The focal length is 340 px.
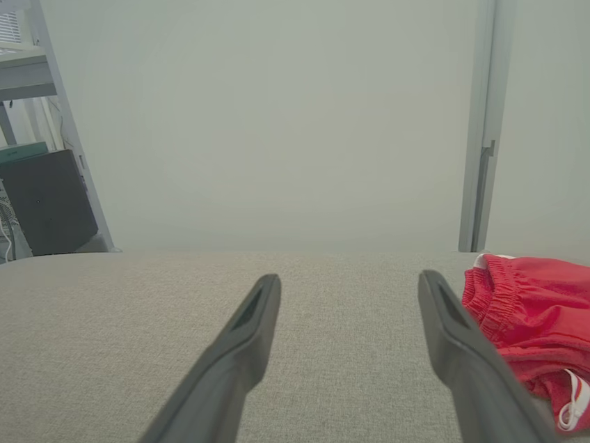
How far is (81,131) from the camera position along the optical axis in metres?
0.995

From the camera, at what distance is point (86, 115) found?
0.975 meters

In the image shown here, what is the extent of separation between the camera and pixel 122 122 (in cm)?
95.3

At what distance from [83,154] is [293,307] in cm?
87.1

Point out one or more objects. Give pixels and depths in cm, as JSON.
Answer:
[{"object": "blinds", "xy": [5, 29], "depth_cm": 108.1}]

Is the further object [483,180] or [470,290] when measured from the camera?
[483,180]

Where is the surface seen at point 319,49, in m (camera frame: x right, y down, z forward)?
(0.056, -0.375, 0.782)

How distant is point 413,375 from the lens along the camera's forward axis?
0.911ft

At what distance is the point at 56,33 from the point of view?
3.017 feet

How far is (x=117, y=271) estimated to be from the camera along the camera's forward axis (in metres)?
0.604

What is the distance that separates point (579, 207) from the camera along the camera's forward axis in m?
0.716

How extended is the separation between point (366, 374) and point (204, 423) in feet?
0.839

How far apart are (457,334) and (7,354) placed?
501 millimetres

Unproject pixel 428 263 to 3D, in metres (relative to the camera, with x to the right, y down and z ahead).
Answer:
(0.194, 0.061, 0.477)

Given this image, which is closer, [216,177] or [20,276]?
[20,276]

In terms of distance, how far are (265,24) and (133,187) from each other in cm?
54.4

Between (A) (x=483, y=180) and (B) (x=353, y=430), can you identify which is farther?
(A) (x=483, y=180)

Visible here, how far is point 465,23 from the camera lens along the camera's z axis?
69.3 centimetres
